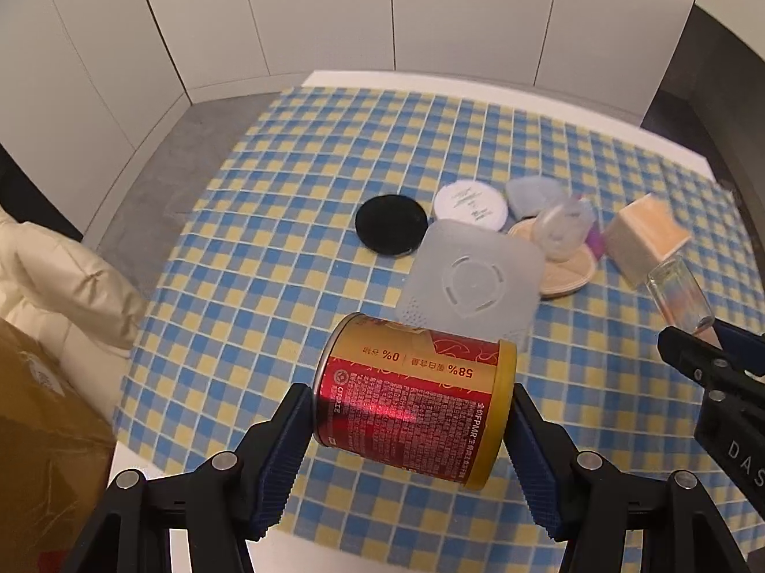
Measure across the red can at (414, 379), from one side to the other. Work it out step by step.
True span ≈ 4.7 cm
Opposite edges: (397, 466), (425, 329)
Span in pixels = √((425 - 397)² + (466 - 329)²) = 140 px
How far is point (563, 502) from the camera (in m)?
0.062
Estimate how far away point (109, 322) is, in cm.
22.8
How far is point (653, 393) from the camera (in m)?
0.204
